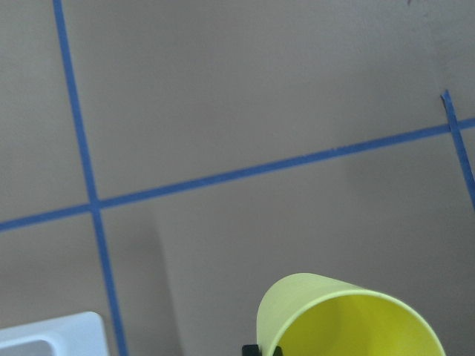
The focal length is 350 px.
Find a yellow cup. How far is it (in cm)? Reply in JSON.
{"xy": [294, 318], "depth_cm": 16.2}
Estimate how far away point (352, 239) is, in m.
0.364
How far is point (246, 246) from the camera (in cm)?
36.4
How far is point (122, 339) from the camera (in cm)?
35.7
